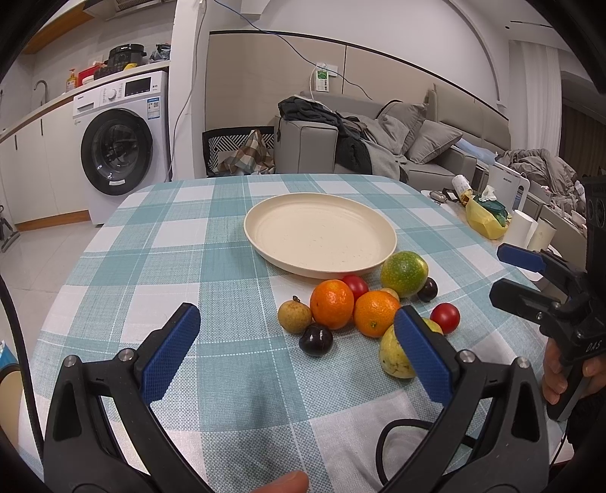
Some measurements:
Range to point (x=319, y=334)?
Looks like 16.1 centimetres.
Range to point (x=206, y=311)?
Looks like 19.6 centimetres.
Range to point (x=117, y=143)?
Looks like 101.5 centimetres.
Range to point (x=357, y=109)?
Looks like 156.4 centimetres.
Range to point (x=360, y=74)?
Looks like 148.7 centimetres.
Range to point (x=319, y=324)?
Looks like 17.0 centimetres.
